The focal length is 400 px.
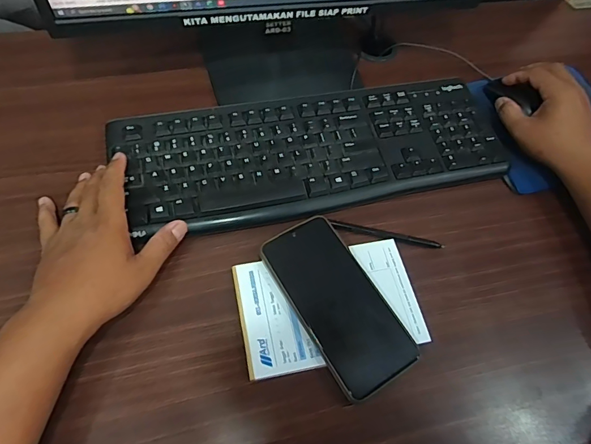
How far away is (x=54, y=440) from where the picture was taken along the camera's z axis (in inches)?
12.32

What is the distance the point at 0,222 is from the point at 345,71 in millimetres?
432

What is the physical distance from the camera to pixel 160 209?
0.39m

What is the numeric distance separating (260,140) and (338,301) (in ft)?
0.64

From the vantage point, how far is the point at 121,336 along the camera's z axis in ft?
1.16

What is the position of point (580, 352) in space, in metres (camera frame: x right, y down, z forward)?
(0.275, 0.126, 0.386)

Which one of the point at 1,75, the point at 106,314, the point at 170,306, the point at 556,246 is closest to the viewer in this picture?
the point at 106,314

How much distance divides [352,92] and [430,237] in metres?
0.20

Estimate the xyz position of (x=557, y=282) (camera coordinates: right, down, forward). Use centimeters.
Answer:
(27.3, 6.3, 41.6)

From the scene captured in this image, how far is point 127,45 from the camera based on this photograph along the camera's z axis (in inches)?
19.36

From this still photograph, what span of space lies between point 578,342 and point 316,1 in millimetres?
449

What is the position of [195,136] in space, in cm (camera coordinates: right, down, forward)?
(-10.9, -9.3, 43.7)

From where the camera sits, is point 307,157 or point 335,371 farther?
point 307,157

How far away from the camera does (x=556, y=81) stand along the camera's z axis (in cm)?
45.2

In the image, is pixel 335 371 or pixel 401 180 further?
pixel 401 180

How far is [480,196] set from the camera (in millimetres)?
453

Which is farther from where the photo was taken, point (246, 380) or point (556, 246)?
point (556, 246)

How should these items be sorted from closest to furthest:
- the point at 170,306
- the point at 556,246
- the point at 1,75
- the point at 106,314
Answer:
the point at 106,314 < the point at 170,306 < the point at 556,246 < the point at 1,75

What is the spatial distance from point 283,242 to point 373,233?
0.319 feet

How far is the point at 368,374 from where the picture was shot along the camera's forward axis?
1.137 feet

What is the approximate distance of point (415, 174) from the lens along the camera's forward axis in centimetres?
44.6

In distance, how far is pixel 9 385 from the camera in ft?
0.90

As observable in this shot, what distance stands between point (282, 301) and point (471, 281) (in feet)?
0.65
